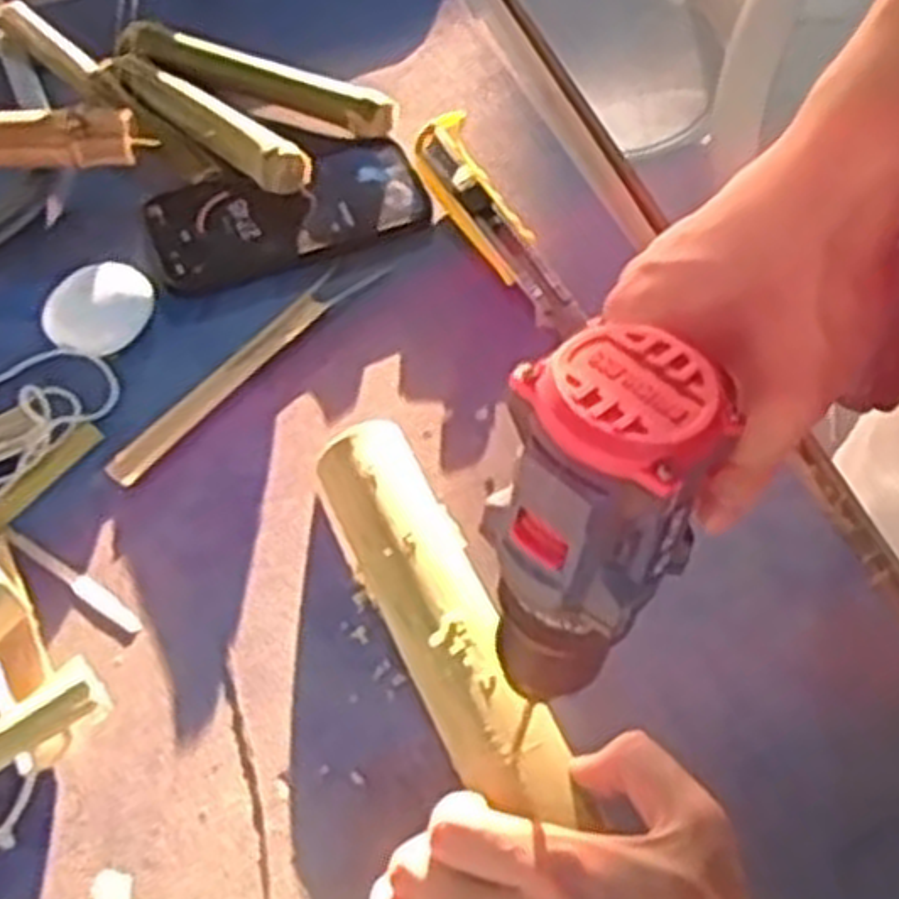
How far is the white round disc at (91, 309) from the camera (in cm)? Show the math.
Edges: (42, 309), (154, 309)
Physical size across the view ≈ 5.6 cm
Apparent size = 154 - 42 = 112 px
Focal length ≈ 1190 px
Distance = focal length · physical size / apparent size = 1190 · 5.6 / 112 = 59.5 cm
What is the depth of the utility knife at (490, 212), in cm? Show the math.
Edges: (428, 123), (561, 341)
Physical size across the view ≈ 14.0 cm
Apparent size = √((561 - 428)² + (341 - 123)²) = 255 px
Distance = focal length · physical size / apparent size = 1190 · 14.0 / 255 = 65.3 cm
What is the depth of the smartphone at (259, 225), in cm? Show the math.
Edges: (149, 247), (409, 162)
Physical size across the view ≈ 15.1 cm
Apparent size = √((409 - 149)² + (247 - 162)²) = 274 px
Distance = focal length · physical size / apparent size = 1190 · 15.1 / 274 = 65.6 cm
